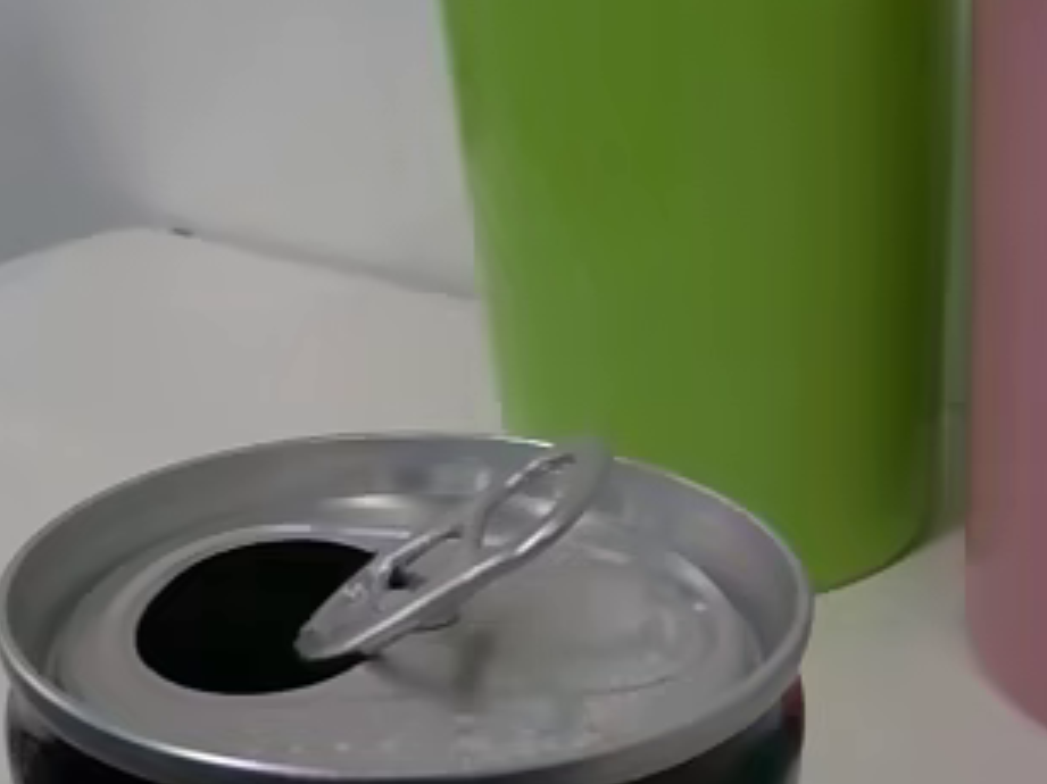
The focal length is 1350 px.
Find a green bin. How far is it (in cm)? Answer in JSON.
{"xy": [707, 158], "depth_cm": 36.6}
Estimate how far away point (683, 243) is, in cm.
37.9
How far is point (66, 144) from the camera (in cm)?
106.5
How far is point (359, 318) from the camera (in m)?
0.74
